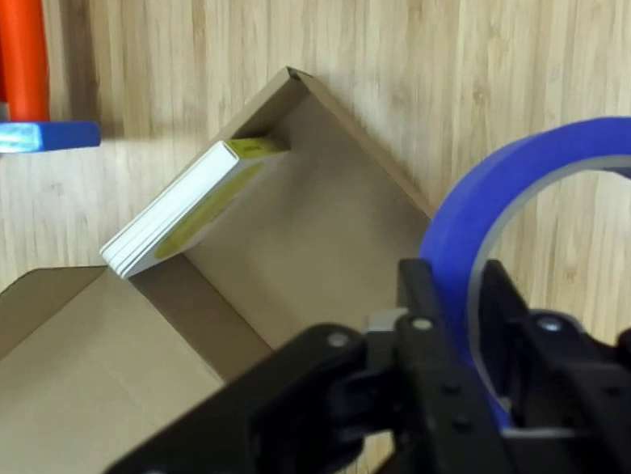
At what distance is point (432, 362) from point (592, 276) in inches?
11.57

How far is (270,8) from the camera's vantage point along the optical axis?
0.360m

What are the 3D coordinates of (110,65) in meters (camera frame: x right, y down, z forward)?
(-0.131, -0.110, 0.387)

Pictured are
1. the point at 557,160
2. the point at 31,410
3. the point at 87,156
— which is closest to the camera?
the point at 557,160

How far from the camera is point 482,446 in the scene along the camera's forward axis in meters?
0.083

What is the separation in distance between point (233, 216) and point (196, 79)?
8.9cm

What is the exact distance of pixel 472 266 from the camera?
0.512 feet

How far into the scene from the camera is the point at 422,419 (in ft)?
0.296

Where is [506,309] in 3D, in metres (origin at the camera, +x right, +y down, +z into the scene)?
(0.045, 0.017, 0.137)

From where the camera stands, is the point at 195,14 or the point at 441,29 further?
the point at 195,14

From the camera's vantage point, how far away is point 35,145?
310mm

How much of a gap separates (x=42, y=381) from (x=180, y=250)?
0.104 meters

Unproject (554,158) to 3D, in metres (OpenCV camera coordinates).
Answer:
(0.064, -0.021, 0.156)

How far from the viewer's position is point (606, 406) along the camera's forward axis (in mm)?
91

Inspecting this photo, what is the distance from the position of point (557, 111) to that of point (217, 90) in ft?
0.682

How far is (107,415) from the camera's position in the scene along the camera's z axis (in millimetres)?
326

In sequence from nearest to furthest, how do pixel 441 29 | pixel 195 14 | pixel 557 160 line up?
pixel 557 160 < pixel 441 29 < pixel 195 14

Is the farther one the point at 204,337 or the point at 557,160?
the point at 204,337

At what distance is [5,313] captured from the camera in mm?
293

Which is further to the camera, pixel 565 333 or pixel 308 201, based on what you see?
pixel 308 201

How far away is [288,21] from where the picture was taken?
14.18 inches

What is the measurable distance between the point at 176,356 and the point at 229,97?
0.161 metres

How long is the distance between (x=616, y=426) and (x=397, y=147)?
0.290m
